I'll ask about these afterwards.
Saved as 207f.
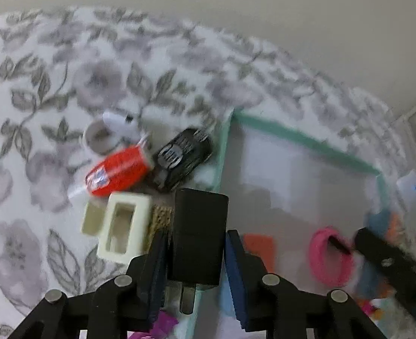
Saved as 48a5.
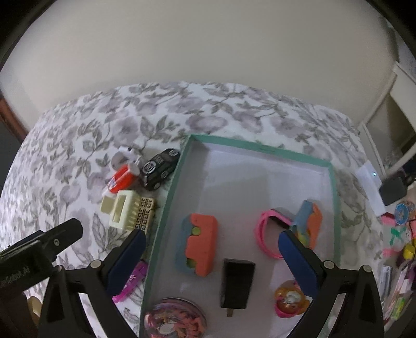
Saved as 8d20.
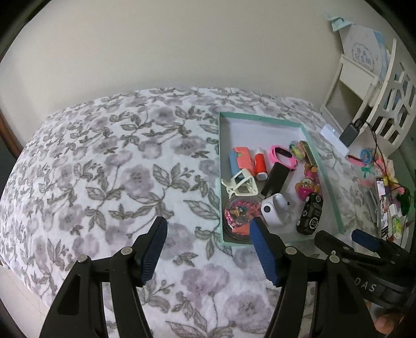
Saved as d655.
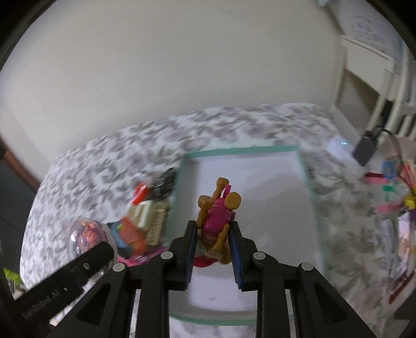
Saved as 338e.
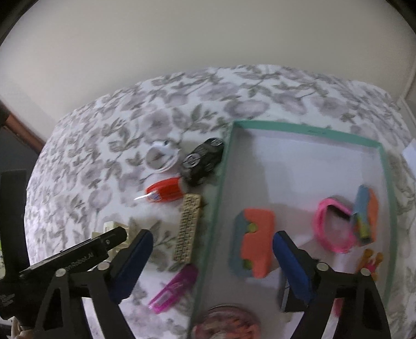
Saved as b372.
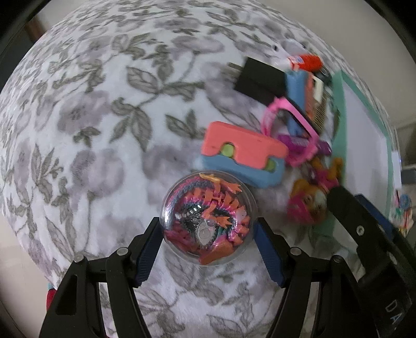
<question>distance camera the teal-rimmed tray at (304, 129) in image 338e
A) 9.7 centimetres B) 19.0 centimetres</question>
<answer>B) 19.0 centimetres</answer>
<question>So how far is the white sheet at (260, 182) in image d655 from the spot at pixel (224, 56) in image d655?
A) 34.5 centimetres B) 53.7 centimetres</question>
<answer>A) 34.5 centimetres</answer>
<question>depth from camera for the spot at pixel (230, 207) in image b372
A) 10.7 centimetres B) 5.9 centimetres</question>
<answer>A) 10.7 centimetres</answer>
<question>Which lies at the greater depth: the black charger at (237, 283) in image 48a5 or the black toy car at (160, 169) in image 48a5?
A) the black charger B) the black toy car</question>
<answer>B) the black toy car</answer>
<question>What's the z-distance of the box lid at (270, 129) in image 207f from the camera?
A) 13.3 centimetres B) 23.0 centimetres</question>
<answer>B) 23.0 centimetres</answer>
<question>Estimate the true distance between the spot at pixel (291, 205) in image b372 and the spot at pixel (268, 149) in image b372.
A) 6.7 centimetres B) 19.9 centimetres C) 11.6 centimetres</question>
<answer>A) 6.7 centimetres</answer>
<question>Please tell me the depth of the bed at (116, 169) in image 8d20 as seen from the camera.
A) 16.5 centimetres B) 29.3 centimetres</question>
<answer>B) 29.3 centimetres</answer>
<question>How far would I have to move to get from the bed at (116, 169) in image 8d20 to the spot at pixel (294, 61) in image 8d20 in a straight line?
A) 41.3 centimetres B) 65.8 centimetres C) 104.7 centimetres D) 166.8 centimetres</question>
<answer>B) 65.8 centimetres</answer>
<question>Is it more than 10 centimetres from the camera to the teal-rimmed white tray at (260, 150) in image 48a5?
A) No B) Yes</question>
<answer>B) Yes</answer>
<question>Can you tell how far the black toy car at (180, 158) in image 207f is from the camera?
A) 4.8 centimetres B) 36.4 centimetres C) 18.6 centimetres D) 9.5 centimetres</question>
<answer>C) 18.6 centimetres</answer>
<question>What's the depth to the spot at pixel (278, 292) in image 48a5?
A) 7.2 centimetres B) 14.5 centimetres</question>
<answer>B) 14.5 centimetres</answer>
